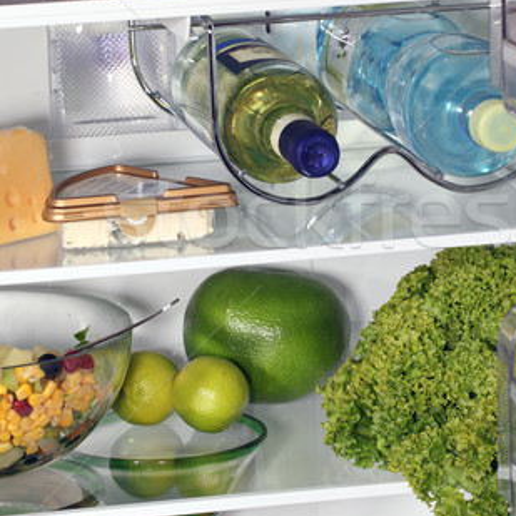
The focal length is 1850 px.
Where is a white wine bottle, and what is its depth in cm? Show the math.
Pixel: (258, 107)
Edges: (181, 50), (336, 164)
Size in pixels = sqrt((336 - 181)^2 + (164 - 50)^2) = 192 px
True size ≈ 12.6 cm
Distance from the camera = focal length * true size / size in pixels = 1850 * 12.6 / 192 = 121.4 cm
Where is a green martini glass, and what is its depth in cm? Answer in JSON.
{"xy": [169, 480], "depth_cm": 131.6}
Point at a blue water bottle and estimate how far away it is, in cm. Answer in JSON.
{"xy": [423, 91], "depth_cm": 118.2}
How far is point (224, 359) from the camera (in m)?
1.339
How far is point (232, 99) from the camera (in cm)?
121.1
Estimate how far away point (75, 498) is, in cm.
130.3
